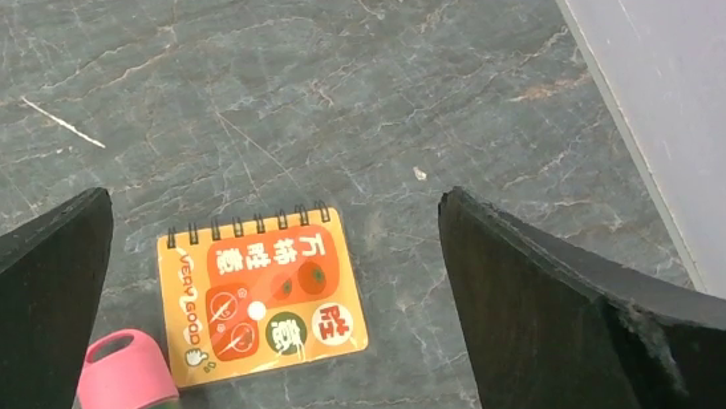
**Which side of the orange spiral notebook at pixel (x=264, y=295) is the midpoint between the pink-capped bottle at pixel (x=126, y=385) and the orange spiral notebook at pixel (x=264, y=295), right or left?**
left

**If the photo were rotated 90 degrees clockwise, which would be further right: the orange spiral notebook at pixel (x=264, y=295) or the pink-capped bottle at pixel (x=126, y=385)?**
the orange spiral notebook

**From the camera's view, which way should the pink-capped bottle at pixel (x=126, y=385) be slid if it is meant to get closer to the orange spiral notebook at pixel (x=264, y=295) sideways: left or right?**
right

